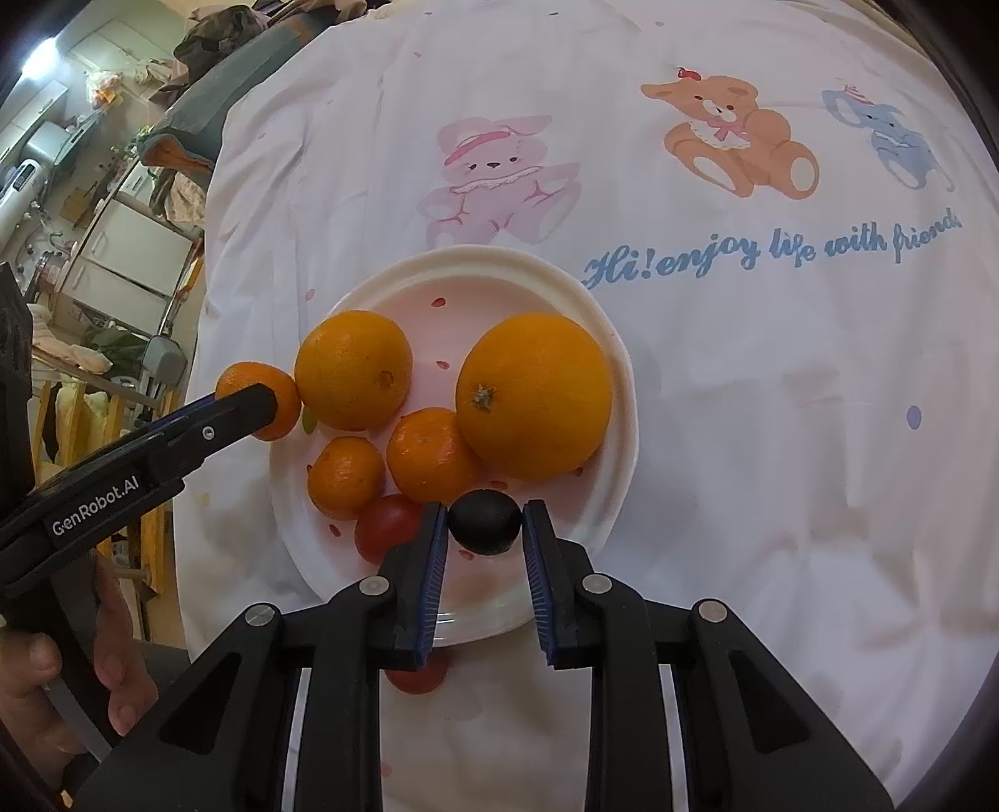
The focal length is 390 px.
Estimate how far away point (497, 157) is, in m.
0.22
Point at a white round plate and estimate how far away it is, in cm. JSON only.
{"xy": [621, 401], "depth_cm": 14.0}
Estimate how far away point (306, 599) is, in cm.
19.3
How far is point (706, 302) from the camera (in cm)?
14.5
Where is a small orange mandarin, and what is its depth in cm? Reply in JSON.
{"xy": [284, 409], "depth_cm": 16.6}
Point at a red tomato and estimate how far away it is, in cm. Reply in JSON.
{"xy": [388, 528], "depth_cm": 16.4}
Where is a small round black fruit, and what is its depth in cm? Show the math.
Position in the image: (486, 522)
Opposite edges: (478, 554), (490, 489)
Size in pixels = √((490 - 478)² + (554 - 489)²) = 66 px
True size ≈ 2.2 cm
Distance from the camera = focal length · true size / size in pixels = 390 · 2.2 / 66 = 13.0 cm
